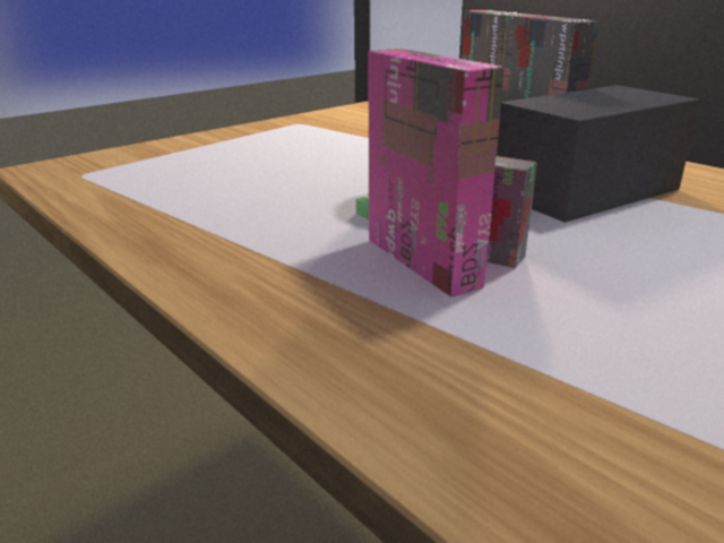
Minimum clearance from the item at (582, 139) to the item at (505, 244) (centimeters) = 8.2
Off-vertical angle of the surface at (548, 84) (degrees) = 0
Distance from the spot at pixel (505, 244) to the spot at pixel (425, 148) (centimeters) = 9.6
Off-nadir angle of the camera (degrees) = 64
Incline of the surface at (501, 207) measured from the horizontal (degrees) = 90
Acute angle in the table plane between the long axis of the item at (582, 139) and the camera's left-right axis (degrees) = 32
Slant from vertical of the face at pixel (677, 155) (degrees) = 0
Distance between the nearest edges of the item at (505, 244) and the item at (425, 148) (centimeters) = 2.3
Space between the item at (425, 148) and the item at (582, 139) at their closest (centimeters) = 13.0
